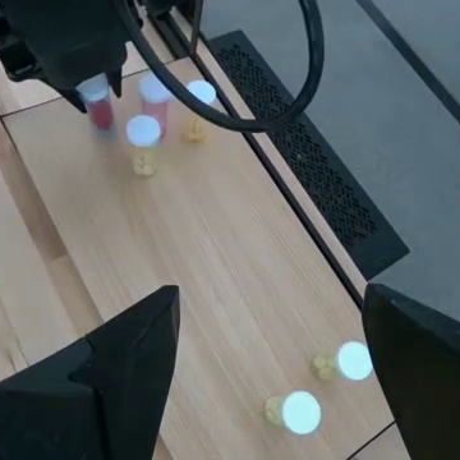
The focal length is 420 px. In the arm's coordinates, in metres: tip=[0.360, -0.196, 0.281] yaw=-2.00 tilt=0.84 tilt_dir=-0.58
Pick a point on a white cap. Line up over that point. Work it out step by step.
White cap: at (353, 352)
Going straight down, the gripper lands at: (200, 393)
Offset right in the image ≈ 0.110 m
Offset up in the image ≈ 0.027 m
Image right, in the arm's axes = (cos(yaw), sin(yaw)) = (cos(-2.00), sin(-2.00)) = (-0.416, -0.909)
Image up, in the arm's axes = (-sin(yaw), cos(yaw)) = (0.909, -0.416)
Move = offset right * image right + offset up * image up = 0.110 * (-0.416, -0.909) + 0.027 * (0.909, -0.416) = (-0.021, -0.111) m
Goal = tip + move = (0.360, -0.196) + (-0.021, -0.111) = (0.339, -0.307) m
Length of the move = sqrt((-0.021)^2 + (-0.111)^2) = 0.113 m
Lined up to begin with (within 0.02 m)? 0.113 >= 0.02, so no
